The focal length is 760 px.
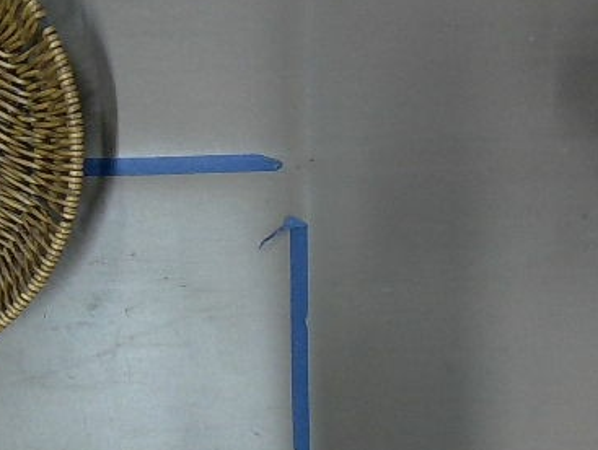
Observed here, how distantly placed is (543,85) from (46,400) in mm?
333

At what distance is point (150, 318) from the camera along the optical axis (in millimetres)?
435

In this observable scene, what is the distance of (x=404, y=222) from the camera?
0.429 meters

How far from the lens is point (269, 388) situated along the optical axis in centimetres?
43.8

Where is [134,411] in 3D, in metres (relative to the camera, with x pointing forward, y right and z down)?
(0.440, -0.097, 0.110)

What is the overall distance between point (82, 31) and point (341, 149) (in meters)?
0.153

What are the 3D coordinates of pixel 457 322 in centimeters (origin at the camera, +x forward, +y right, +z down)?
(43.5, 9.0, 5.6)

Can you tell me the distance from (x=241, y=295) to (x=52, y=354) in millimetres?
117

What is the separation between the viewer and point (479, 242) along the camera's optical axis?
0.430m

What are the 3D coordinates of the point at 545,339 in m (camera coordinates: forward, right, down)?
(0.436, 0.141, 0.066)

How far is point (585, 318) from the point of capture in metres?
0.435

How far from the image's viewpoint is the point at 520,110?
0.422 metres

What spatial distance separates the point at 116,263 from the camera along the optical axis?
0.431 metres

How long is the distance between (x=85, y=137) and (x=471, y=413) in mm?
271

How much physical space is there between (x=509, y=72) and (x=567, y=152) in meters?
0.054

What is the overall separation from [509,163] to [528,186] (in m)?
0.017

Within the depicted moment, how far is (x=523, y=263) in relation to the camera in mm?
431

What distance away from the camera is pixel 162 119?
1.388 ft
